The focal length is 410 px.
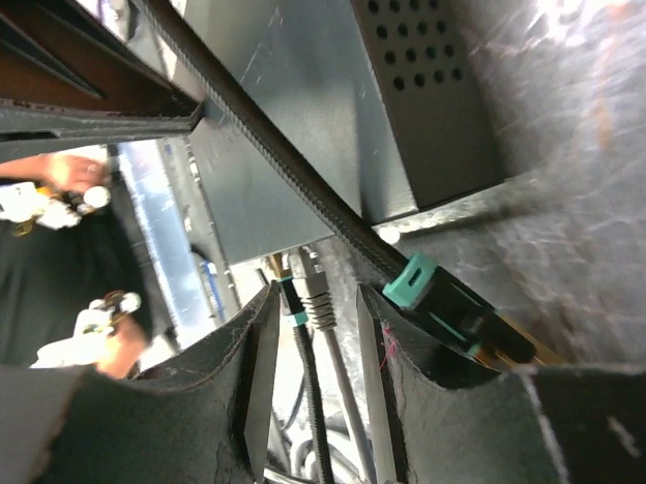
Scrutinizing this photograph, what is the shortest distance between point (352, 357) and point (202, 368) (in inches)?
4.46

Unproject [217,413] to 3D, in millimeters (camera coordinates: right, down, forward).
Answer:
(-17, 27, 64)

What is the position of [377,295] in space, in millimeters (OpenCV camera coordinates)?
(18, 18, 133)

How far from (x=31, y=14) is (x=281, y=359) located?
22.6 cm

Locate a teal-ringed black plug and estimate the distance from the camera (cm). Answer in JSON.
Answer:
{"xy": [292, 302], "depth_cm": 17.4}

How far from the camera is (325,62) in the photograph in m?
0.086

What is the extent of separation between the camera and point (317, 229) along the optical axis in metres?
0.112

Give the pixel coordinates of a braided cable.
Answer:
[285, 168]

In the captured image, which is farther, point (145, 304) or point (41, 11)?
point (145, 304)

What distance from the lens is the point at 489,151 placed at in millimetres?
84

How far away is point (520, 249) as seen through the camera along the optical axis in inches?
3.56

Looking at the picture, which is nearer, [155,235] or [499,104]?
[499,104]

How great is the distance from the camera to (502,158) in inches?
3.41

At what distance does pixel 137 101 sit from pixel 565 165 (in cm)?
14.8

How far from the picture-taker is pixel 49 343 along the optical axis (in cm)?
79.7

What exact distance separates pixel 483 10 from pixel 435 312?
0.207 ft

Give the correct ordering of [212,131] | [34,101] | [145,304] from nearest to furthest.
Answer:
[34,101] < [212,131] < [145,304]

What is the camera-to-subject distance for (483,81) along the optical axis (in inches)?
3.36

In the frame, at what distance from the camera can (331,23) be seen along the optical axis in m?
0.080

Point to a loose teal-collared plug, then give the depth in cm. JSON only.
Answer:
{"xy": [450, 314], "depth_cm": 8.8}

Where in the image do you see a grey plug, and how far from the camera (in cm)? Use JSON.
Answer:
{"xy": [320, 294], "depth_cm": 15.3}
